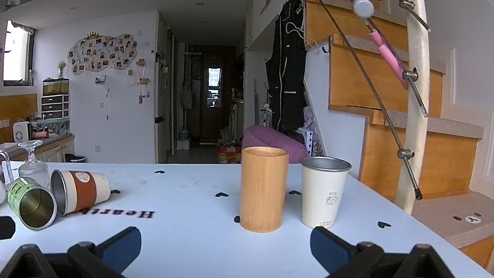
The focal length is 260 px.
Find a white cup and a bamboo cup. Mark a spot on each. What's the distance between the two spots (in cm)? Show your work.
White cup: pixel (324, 175), depth ~ 34.2 cm
Bamboo cup: pixel (264, 165), depth ~ 34.1 cm
Difference across the image ~ 8.6 cm
Depth difference = 34.2 - 34.1 = 0.1 cm
Total distance = sqrt(difference across the image**2 + depth difference**2) = sqrt(8.6**2 + 0.1**2) = 8.6 cm
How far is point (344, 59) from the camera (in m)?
0.72
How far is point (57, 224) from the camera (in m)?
0.34
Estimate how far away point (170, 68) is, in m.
3.40
